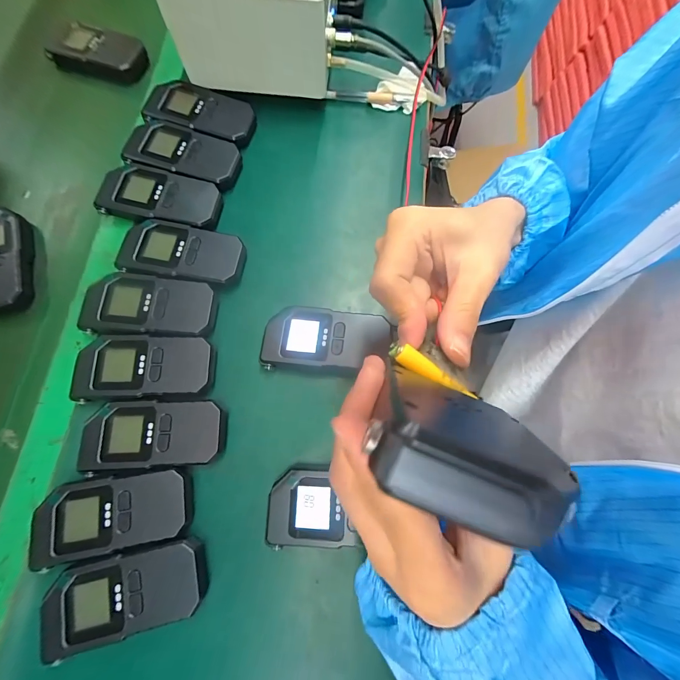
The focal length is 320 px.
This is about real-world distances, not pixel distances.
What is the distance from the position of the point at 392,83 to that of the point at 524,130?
1.424 m

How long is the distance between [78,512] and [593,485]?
1.228 feet

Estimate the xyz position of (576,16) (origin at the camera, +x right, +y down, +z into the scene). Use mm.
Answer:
(826, -1132, 1108)

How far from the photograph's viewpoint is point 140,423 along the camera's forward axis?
27.5 cm

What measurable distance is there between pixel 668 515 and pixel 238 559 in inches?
11.73

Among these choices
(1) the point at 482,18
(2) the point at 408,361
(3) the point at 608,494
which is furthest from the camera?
(1) the point at 482,18

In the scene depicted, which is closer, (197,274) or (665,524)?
(665,524)

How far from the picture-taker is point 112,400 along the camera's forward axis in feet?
0.909

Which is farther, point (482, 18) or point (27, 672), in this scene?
point (482, 18)

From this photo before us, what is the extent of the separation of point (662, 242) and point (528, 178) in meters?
0.111

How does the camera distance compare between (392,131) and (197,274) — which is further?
(392,131)

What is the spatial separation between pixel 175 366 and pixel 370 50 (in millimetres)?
405

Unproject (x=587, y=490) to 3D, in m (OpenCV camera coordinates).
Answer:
(0.157, 0.095, 0.201)

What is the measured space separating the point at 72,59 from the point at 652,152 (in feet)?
1.963

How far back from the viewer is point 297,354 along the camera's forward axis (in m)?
0.290

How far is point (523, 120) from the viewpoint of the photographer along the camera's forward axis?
1.383 m

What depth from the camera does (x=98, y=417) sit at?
27.4 cm

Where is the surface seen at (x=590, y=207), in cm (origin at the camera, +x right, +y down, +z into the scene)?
(19.2, -10.1, 24.2)

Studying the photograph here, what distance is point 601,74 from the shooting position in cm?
115.5

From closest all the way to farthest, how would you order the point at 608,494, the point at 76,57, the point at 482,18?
the point at 608,494, the point at 76,57, the point at 482,18

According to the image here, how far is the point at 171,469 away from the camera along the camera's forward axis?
26.6cm

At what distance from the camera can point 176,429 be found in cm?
27.3

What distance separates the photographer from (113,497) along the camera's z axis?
0.845 feet
